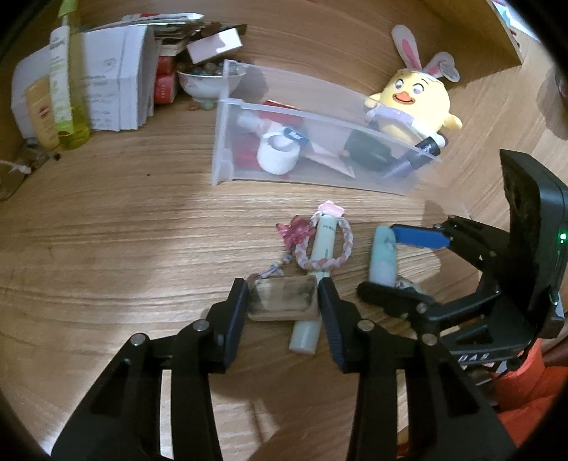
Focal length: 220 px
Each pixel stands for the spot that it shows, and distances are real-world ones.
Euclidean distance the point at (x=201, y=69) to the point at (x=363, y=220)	0.29 metres.
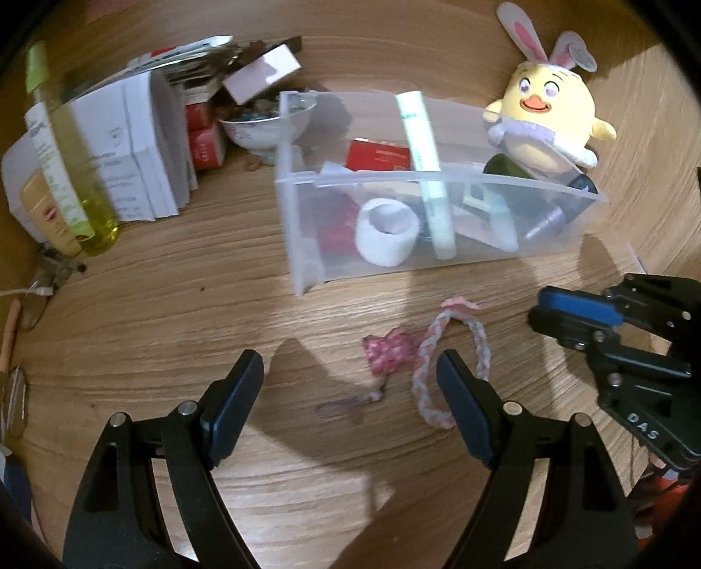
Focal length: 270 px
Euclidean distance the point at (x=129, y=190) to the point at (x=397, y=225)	0.22 metres.
